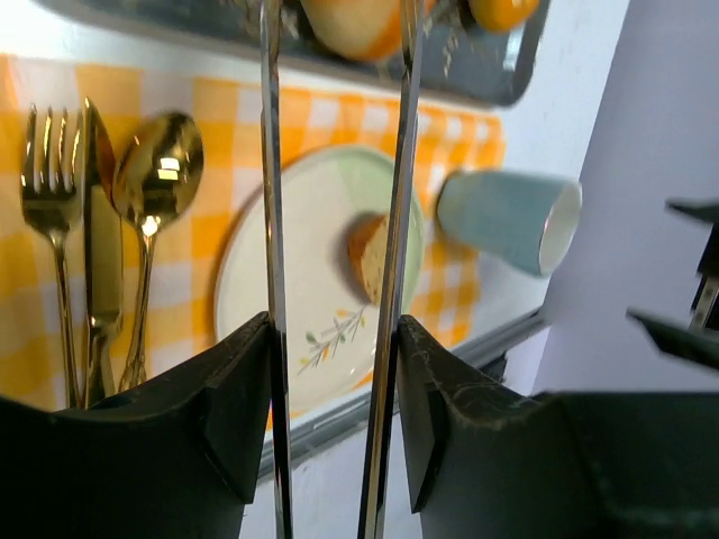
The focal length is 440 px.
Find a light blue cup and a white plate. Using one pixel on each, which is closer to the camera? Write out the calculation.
Light blue cup: at (520, 218), depth ~ 36.1 cm
White plate: at (338, 184), depth ~ 31.3 cm
Compare the depths: 31.3 < 36.1
Closer to the camera: white plate
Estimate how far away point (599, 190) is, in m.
0.736
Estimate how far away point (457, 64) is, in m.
0.374
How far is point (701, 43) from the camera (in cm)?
62.0
